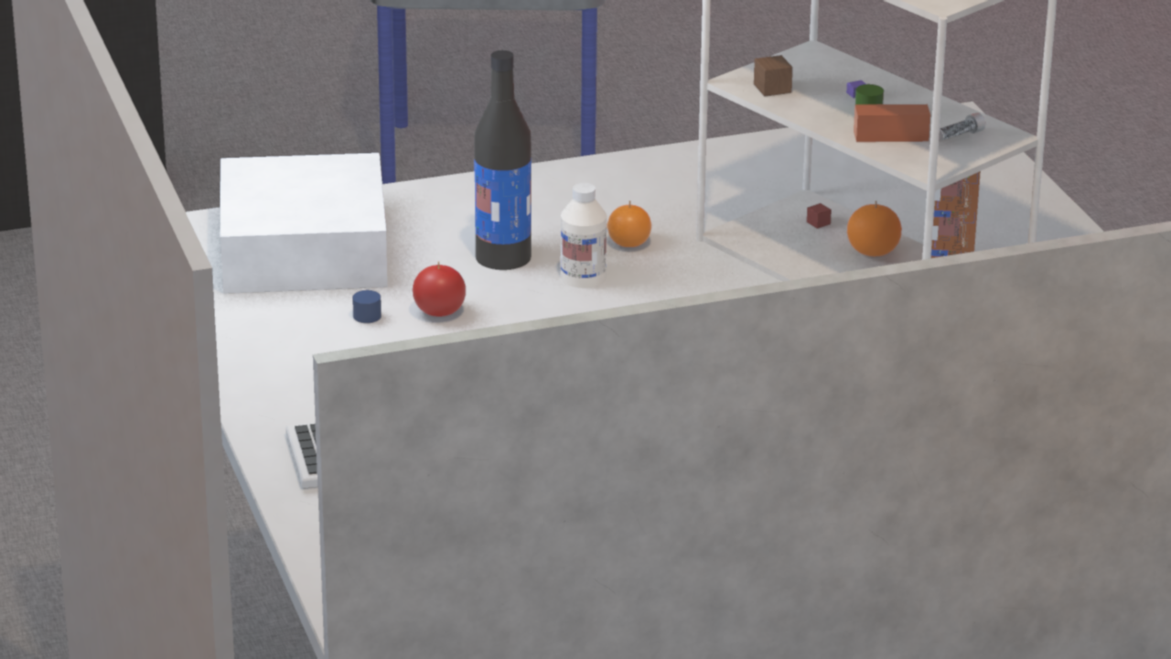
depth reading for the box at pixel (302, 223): 4.25 meters.
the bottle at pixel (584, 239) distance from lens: 4.25 meters.
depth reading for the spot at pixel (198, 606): 3.49 meters.
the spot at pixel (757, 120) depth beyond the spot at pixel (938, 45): 2.59 meters.
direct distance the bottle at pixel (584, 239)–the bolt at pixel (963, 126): 0.52 meters.
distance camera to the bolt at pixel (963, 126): 4.14 meters.
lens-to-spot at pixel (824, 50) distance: 4.38 meters.
